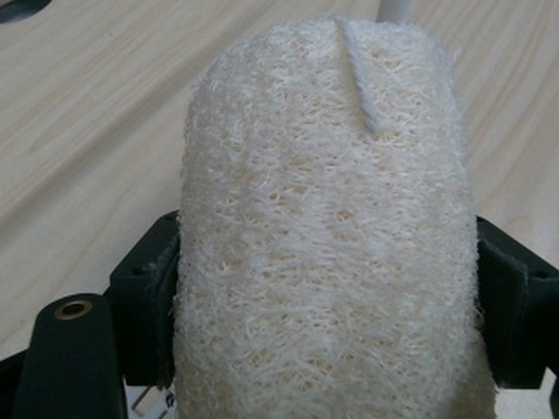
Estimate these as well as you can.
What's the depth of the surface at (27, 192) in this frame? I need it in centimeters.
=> Roughly 15.5 cm from the viewpoint.
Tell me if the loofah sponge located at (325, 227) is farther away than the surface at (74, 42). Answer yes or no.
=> No.
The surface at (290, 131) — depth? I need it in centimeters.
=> Maybe 6.9 cm.
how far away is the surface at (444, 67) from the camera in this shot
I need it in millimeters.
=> Roughly 78 mm from the viewpoint.
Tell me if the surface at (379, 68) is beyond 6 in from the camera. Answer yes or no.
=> No.
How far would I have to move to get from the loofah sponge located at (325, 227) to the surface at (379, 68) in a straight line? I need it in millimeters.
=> About 33 mm apart.
